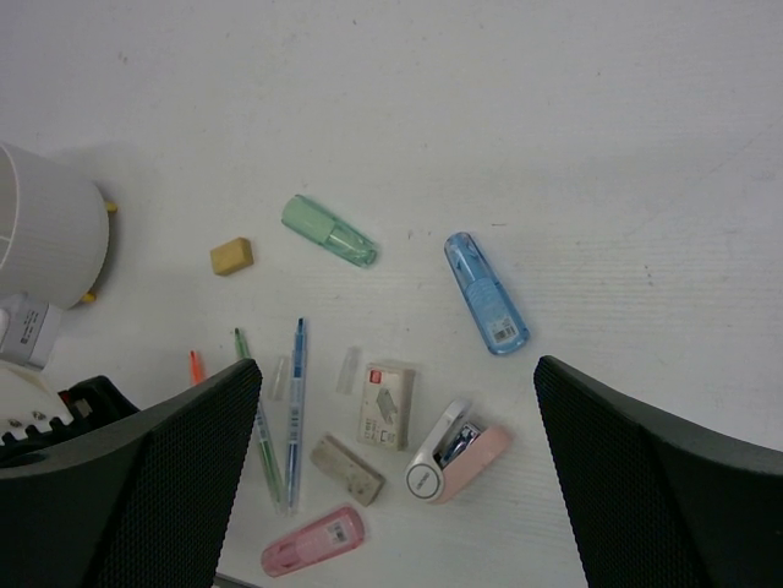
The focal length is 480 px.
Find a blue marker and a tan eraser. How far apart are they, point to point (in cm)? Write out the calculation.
Blue marker: at (486, 293), depth ~ 30.3 cm
Tan eraser: at (230, 256), depth ~ 38.8 cm
Difference in the image plane ~ 19.4 cm
Depth difference = 38.8 - 30.3 = 8.5 cm
Straight-line distance = sqrt(difference in the image plane**2 + depth difference**2) = sqrt(19.4**2 + 8.5**2) = 21.2 cm
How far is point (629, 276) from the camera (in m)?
0.285
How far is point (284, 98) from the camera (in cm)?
40.1
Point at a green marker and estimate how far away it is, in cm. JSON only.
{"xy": [328, 232], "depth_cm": 35.5}
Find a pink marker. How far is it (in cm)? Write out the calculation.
Pixel: (315, 539)
Opposite edges: (303, 526), (321, 561)
Span in pixels = sqrt((321 - 303)**2 + (561 - 526)**2) = 39 px
Physical span ~ 2.6 cm
Distance from the camera = focal length * physical span / span in pixels = 480 * 2.6 / 39 = 32.0 cm
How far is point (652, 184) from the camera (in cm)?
28.6
